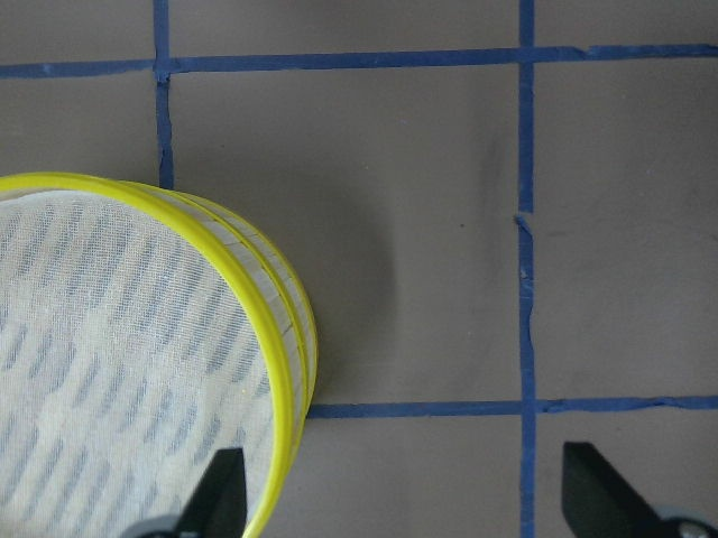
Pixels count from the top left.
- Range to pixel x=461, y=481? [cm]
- Roughly 33.5 centimetres
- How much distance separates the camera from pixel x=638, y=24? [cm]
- Roughly 31.2 centimetres
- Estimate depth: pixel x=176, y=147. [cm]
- Roughly 31.7 centimetres
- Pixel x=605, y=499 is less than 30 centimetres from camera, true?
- Yes
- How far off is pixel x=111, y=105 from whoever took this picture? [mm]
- Roughly 315 millimetres
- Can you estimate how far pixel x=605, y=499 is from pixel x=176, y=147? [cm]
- Roughly 28.9 centimetres
